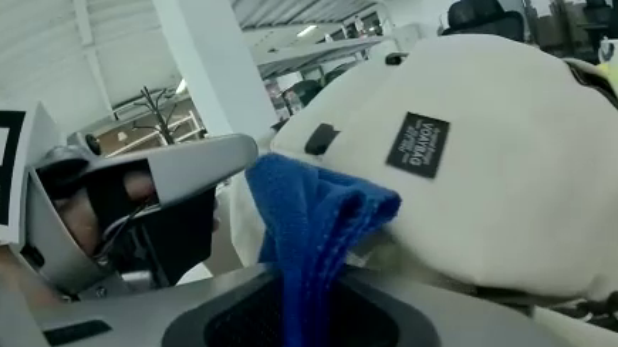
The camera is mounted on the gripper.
**Looking at the small black label, how wide is it?**
About 29 mm

**Can you estimate how far the small black label near (419, 142) is from the cloth near (309, 218)?**
About 81 mm

**distance camera the small black label**
About 122 mm

**I'd like the distance from the camera to the cloth.**
About 96 mm

